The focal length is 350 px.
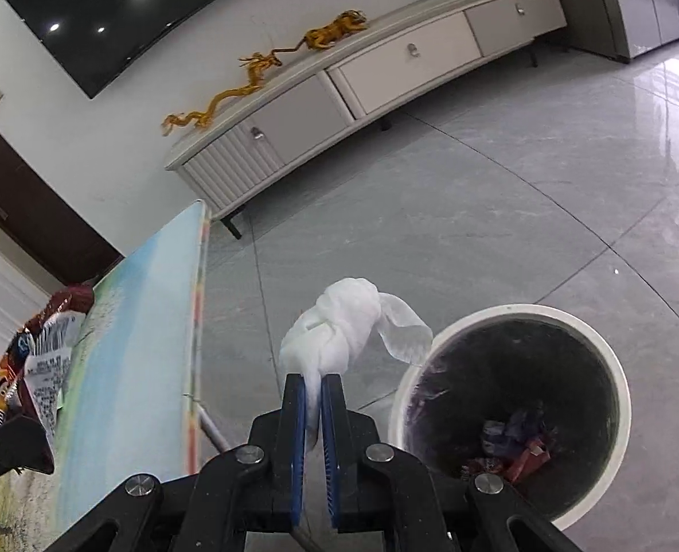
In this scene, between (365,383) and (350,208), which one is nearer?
(365,383)

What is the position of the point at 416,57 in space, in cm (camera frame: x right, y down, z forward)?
(29.4, -79.4, 108.9)

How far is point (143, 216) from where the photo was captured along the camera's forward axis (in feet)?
4.792

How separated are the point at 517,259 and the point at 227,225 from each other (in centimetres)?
102.1

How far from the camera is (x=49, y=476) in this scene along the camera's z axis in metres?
0.233

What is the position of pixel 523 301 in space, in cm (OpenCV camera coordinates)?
(37.0, 4.6, 63.9)

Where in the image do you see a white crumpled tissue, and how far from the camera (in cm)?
[344, 324], 13.6 cm

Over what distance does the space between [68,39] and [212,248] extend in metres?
1.113

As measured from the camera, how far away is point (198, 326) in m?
0.269

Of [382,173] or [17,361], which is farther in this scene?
[382,173]

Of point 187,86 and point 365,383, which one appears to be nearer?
point 365,383

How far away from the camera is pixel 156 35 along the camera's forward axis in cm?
95.6

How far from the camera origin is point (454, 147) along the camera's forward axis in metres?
1.066

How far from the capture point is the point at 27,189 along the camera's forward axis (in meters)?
1.597

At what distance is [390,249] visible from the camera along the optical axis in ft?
2.993

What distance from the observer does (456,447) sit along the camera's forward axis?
421 millimetres

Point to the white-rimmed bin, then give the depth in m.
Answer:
(603, 350), 0.273 m

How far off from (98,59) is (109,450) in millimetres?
1399

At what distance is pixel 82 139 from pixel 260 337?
1182 mm
